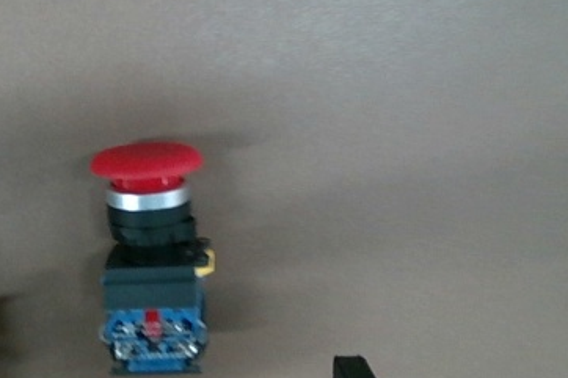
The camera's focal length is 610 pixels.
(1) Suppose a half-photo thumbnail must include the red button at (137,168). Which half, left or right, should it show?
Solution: left
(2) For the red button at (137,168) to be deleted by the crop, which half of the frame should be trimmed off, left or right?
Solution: left
